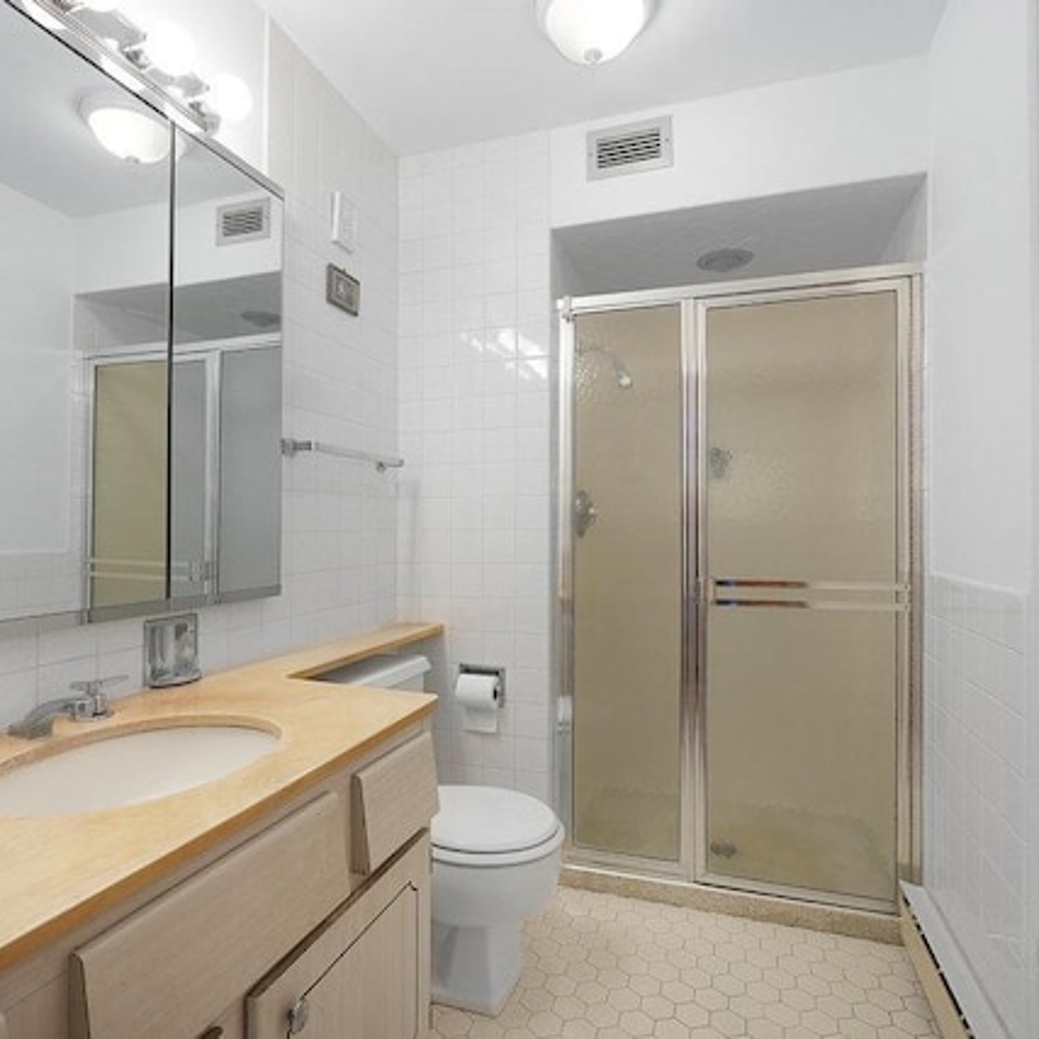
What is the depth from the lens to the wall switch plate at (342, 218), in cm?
206.1
